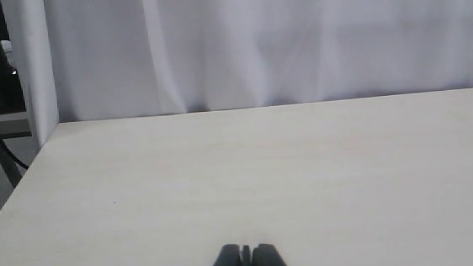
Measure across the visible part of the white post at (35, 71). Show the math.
Physical size ≈ 5.2 cm
Opposite edges: (19, 75), (52, 68)
Apparent size = √((52 - 19)² + (75 - 68)²) = 34 px
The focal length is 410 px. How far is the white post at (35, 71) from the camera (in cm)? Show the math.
Depth = focal length × physical size / apparent size = 410 × 5.2 / 34 = 62.7 cm
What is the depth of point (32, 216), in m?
0.47
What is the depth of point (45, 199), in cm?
49.6
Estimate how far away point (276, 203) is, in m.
0.46
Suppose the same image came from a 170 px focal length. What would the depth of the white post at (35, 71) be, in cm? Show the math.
Depth = focal length × physical size / apparent size = 170 × 5.2 / 34 = 26.0 cm
